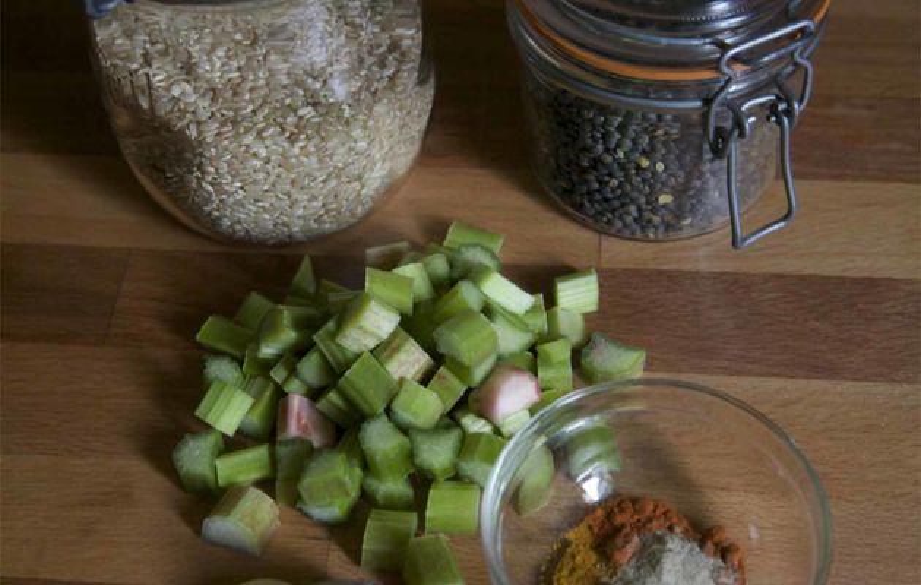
depth of pixel (649, 302)
In centimetres, please.
67.1 cm
From where this photo was taken, how far away is the green rhubarb stalk piece at (329, 487), in centimetres?
61.5 cm
Checking: how far is pixel (262, 3) from my camera right now, in centimetres?
60.8 cm
Can you tell if pixel (315, 467) is more than 49 cm away from the camera? Reply YES or NO.
YES
How far away from the viewer does the metal clasp sit, in centimetres?
61.4 cm
